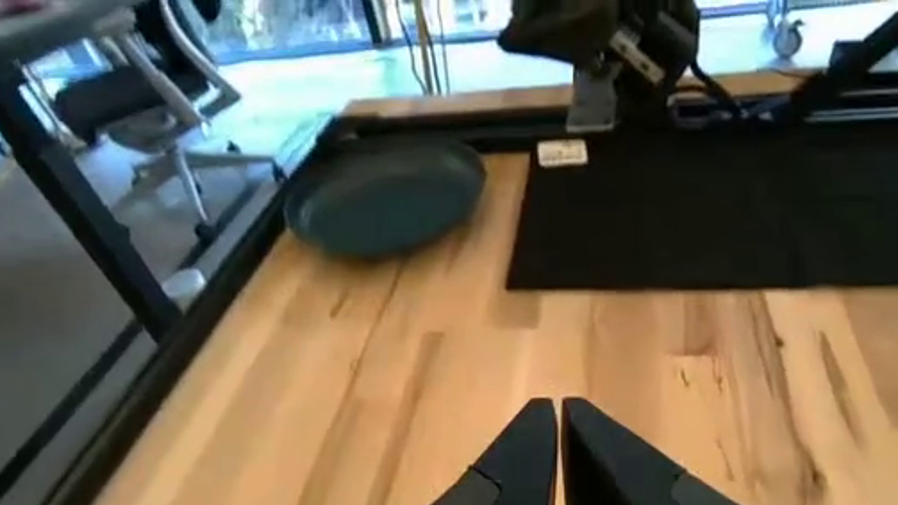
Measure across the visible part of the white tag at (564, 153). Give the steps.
Actual size: about 5.3 cm
Edge pixels: (538, 153), (586, 153)
Size in pixels = 586 - 538 = 48 px
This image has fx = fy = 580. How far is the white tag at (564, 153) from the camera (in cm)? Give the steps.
Distance from the camera = focal length * actual size / size in pixels = 580 * 5.3 / 48 = 64.0 cm
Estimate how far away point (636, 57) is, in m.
0.42
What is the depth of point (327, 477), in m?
0.36
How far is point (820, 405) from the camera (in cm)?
34.2
